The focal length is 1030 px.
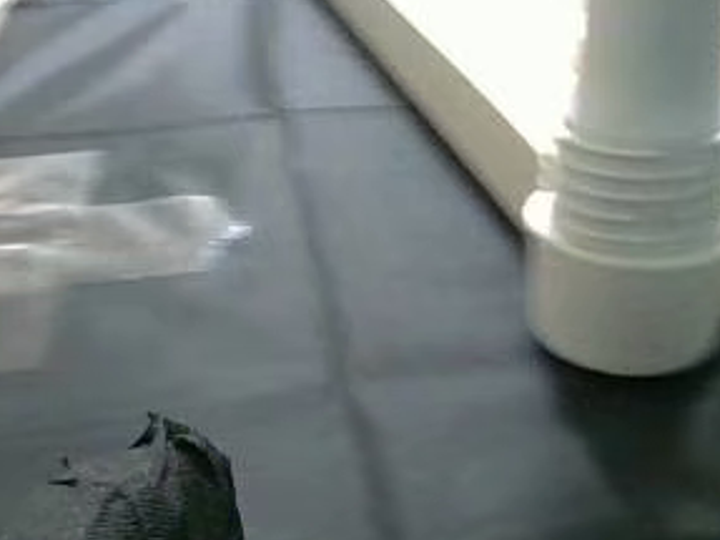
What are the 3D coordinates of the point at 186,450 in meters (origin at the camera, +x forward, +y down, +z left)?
(0.094, 0.017, 0.016)

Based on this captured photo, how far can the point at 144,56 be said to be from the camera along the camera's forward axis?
533 mm

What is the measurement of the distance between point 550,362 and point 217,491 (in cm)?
19.3

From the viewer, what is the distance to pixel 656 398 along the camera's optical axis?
260mm

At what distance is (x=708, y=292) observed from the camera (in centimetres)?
25.1

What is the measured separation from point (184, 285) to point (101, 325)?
3.0cm

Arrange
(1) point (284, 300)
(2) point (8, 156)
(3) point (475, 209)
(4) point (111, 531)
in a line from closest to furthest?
(4) point (111, 531) → (1) point (284, 300) → (3) point (475, 209) → (2) point (8, 156)

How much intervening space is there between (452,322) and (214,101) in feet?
0.713

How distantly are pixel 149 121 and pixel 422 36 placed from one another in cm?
12.2

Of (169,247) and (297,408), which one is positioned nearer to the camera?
(297,408)

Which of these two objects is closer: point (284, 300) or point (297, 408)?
point (297, 408)

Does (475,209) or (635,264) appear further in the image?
(475,209)

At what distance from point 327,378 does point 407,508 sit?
0.057 m

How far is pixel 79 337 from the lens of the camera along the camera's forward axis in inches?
12.01

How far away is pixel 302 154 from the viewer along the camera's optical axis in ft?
1.367

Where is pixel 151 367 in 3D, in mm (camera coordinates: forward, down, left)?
(290, 28, 57)

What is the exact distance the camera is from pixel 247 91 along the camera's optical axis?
48.3 cm

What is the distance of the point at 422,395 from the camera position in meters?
0.269

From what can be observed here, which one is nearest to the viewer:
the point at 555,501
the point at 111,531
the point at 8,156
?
the point at 111,531

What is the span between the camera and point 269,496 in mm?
239

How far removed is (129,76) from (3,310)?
216 mm

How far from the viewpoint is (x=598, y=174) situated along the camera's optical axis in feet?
0.821

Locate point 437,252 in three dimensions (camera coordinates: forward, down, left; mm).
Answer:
(340, -5, -26)
